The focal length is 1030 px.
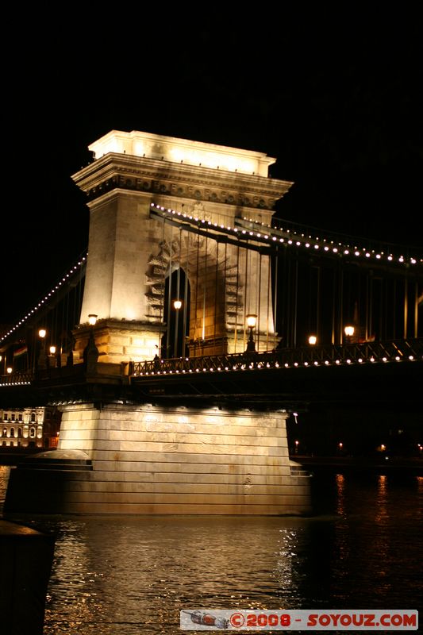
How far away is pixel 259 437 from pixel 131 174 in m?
13.2

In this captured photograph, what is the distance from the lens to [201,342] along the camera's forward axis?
48156 mm

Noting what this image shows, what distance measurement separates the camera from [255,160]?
165ft

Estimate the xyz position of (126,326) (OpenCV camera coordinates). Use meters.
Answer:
(-3.77, 0.41, 45.72)

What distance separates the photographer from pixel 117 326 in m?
45.6

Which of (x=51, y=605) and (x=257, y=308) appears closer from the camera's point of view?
(x=51, y=605)

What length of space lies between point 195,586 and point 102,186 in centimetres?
2619

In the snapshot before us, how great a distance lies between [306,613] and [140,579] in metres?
5.30

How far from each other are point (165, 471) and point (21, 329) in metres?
25.0

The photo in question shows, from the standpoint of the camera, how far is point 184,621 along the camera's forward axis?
21.0 m

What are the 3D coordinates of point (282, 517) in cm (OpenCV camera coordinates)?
(304, 850, 4384)

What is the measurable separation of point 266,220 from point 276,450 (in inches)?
444

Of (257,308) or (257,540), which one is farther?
(257,308)

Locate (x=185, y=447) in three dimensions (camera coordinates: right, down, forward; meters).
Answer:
(-1.10, 5.45, 43.25)

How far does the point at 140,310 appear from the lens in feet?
153

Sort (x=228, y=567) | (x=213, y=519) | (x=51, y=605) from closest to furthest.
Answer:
(x=51, y=605)
(x=228, y=567)
(x=213, y=519)

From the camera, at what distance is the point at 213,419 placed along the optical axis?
44.1 m

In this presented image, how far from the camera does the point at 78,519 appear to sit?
128 feet

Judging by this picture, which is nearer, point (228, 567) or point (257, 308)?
point (228, 567)

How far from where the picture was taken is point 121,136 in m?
47.8

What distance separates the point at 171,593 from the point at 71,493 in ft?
53.5

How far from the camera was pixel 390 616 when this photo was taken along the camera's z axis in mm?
23031

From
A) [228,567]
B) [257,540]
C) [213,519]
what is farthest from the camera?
[213,519]
